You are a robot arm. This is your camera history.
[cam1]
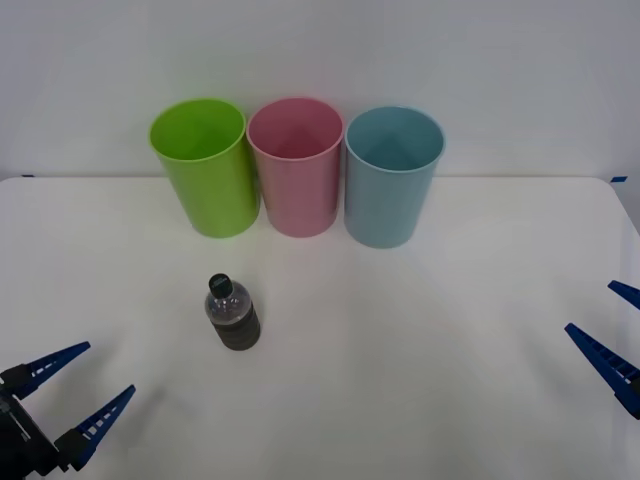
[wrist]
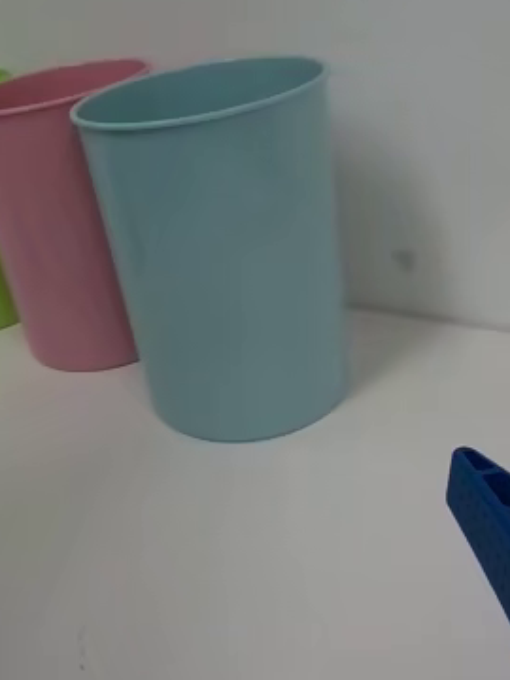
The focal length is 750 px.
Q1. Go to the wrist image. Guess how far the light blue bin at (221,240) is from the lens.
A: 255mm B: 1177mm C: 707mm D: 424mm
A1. D

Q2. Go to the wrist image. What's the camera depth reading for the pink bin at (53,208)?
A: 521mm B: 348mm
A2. A

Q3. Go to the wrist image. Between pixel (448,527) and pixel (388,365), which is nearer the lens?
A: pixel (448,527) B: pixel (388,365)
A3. A

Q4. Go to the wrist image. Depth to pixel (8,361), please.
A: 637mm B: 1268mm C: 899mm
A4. A

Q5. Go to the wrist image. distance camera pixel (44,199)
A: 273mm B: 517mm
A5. B

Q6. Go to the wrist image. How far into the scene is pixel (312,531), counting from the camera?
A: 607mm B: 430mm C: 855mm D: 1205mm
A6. B

